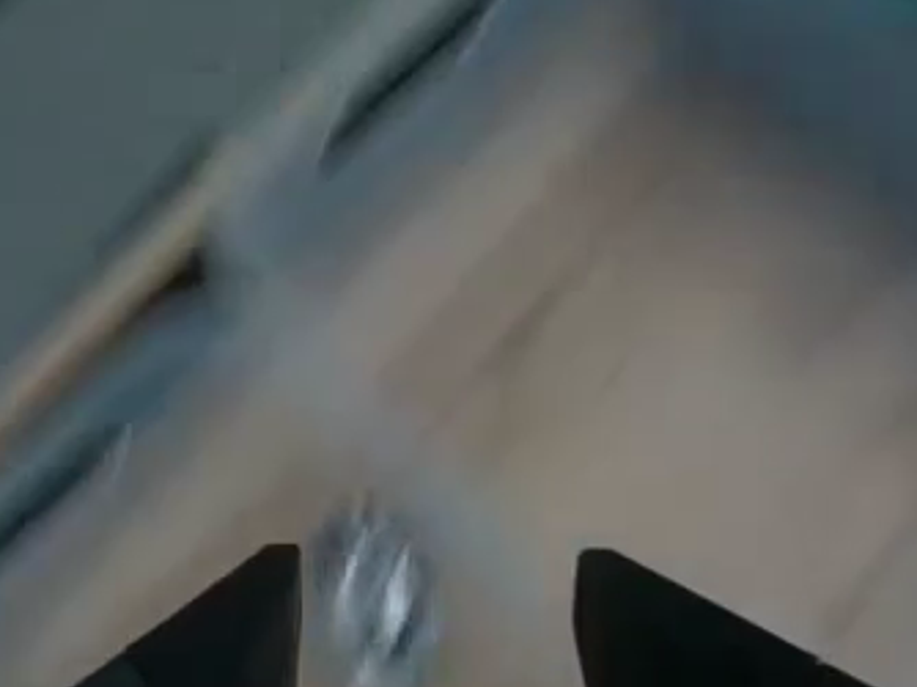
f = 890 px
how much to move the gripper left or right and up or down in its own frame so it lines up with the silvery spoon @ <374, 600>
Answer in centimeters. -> Left 1.0 centimetres and down 6.3 centimetres.
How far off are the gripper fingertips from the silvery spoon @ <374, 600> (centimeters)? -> Roughly 12.6 centimetres.
